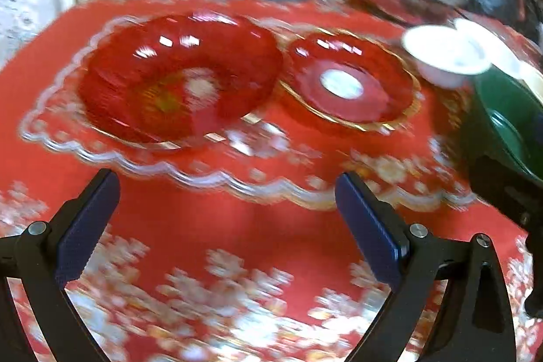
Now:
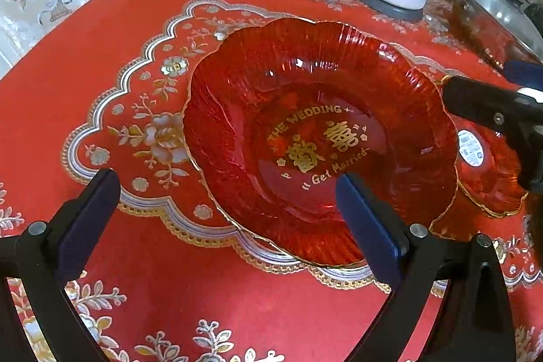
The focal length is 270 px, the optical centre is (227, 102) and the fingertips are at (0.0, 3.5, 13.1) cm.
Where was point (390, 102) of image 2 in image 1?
[241, 56]
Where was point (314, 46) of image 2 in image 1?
[176, 30]
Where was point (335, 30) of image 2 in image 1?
[188, 15]
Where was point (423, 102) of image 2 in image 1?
[267, 50]
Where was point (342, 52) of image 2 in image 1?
[197, 29]
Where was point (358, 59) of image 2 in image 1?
[211, 32]
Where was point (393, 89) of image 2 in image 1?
[242, 46]
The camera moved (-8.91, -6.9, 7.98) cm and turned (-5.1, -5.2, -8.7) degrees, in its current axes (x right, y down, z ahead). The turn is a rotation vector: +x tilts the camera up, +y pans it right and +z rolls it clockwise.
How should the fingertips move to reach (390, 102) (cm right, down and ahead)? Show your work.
In image 1: (241, 56)
Lens distortion: too large to triangulate
Estimated depth: about 20.1 cm
Right of the camera: about 13.9 cm
Down from the camera: about 0.0 cm
From the fingertips = (right, down, depth) - fingertips = (13.9, 0.0, 20.1) - (0.0, 3.5, 13.1) = (13.9, -3.5, 7.0) cm
Between the fingers? no
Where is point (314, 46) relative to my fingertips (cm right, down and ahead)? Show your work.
In image 1: (176, 30)
Lens distortion: small
Corrected for the turn = (176, 30) rotated by (5.1, 5.2, 8.7) degrees = (213, -1)
Shift in x = 213 - 314 = -101 px
Pixels from centre = 213 - 227 = -14 px
Depth = (focal length * move right - pixels from centre * move ahead) / shift = (270 * (-8.91) - (-14) * 7.98) / (-101) = (-2405.7 - (-111.72)) / (-101) = -2293.98 / (-101) = 22.7 cm
Right of the camera: about 7.8 cm
Down from the camera: about -4.9 cm
From the fingertips = (right, down, depth) - fingertips = (7.8, -4.9, 22.7) - (0.0, 3.5, 13.1) = (7.8, -8.4, 9.6) cm
Between the fingers? no
